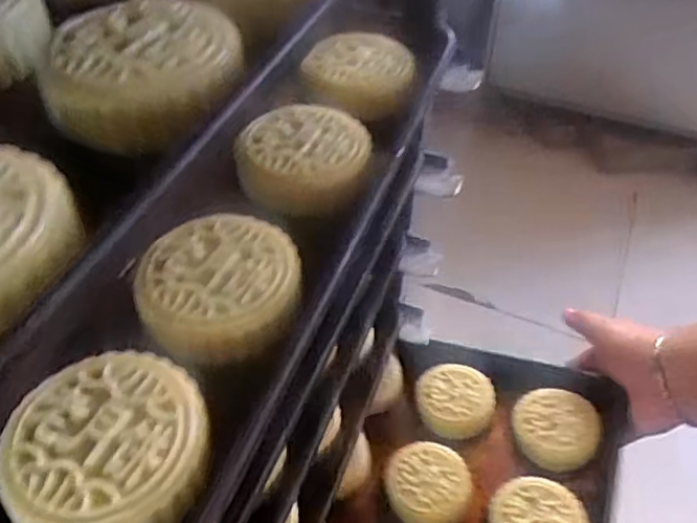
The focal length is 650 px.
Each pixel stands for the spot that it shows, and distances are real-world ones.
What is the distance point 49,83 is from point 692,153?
1579 millimetres

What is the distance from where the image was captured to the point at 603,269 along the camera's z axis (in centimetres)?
162.1

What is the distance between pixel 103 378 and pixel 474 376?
0.45 metres

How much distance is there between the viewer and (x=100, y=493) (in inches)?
8.36

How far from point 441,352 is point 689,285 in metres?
1.28

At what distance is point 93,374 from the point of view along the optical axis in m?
0.24

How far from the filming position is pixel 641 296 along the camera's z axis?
5.478ft

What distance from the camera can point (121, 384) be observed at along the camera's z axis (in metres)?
0.24

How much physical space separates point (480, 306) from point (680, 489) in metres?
0.44

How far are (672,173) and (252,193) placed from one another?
55.86 inches

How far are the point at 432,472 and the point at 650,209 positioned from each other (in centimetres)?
120.8

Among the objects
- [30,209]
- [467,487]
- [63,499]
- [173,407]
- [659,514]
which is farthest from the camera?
[659,514]

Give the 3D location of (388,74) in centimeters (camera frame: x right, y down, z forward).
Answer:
(2.4, -11.3, 39.4)

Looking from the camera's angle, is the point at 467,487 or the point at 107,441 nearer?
the point at 107,441

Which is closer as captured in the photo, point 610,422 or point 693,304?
point 610,422

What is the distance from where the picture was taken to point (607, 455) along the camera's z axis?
0.58 metres

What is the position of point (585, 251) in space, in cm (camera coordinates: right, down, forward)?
(56.8, -2.6, 158.2)

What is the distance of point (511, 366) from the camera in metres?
0.64

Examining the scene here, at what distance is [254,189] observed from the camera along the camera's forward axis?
0.35 meters

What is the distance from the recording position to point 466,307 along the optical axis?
4.162 ft

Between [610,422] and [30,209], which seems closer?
[30,209]

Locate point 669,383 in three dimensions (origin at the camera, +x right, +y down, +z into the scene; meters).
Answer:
(0.237, 0.090, 0.493)

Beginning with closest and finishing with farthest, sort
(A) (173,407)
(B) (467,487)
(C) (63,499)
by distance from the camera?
(C) (63,499)
(A) (173,407)
(B) (467,487)
